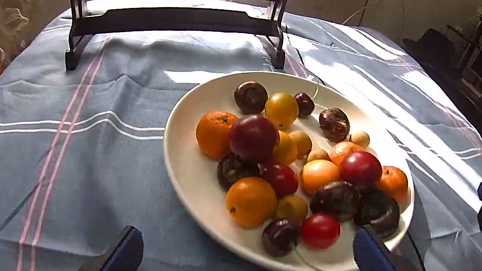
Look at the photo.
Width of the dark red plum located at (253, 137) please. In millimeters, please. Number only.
41
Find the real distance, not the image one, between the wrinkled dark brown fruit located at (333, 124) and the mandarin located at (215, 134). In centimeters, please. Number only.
14.0
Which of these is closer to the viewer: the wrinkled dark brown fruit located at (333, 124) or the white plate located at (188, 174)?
white plate
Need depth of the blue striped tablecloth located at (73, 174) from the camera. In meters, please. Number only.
0.213
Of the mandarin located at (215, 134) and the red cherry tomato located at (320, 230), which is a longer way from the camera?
mandarin
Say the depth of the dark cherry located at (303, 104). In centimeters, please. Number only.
31.7
